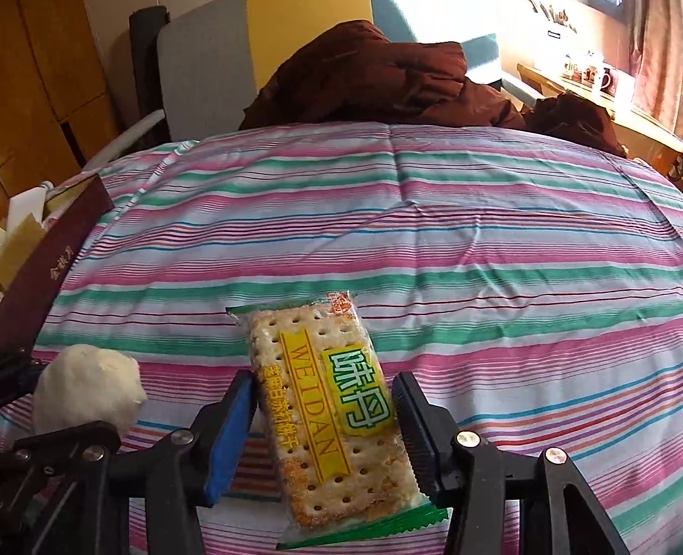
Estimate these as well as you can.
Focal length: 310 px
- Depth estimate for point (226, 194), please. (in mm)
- 288 mm from the camera.
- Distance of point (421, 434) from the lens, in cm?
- Maybe 8.1 cm.
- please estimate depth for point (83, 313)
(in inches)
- Roughly 7.6 in from the viewpoint.
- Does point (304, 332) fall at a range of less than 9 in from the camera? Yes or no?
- yes
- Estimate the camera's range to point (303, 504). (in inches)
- Approximately 3.2 in.
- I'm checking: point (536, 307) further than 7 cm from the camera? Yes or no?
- yes
